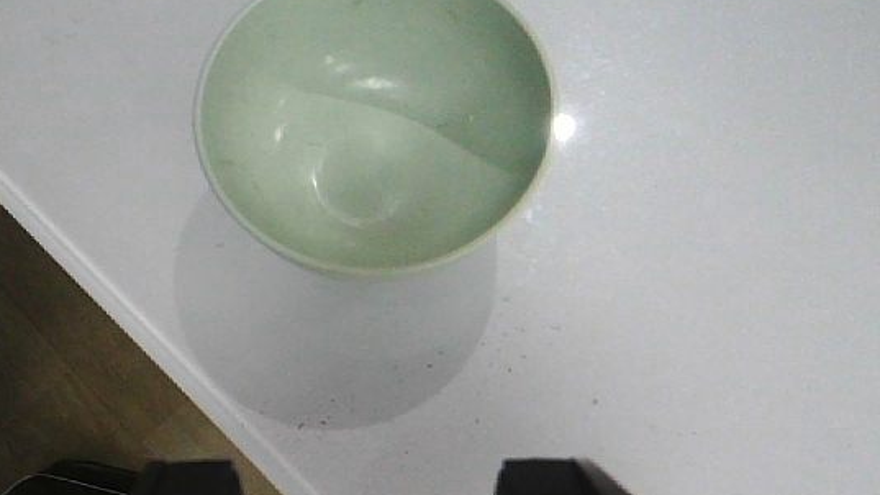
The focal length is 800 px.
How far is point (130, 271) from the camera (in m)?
0.347
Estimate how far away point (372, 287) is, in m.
0.341
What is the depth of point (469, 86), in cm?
33.0
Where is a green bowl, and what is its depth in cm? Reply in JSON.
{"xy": [376, 100], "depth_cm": 35.6}
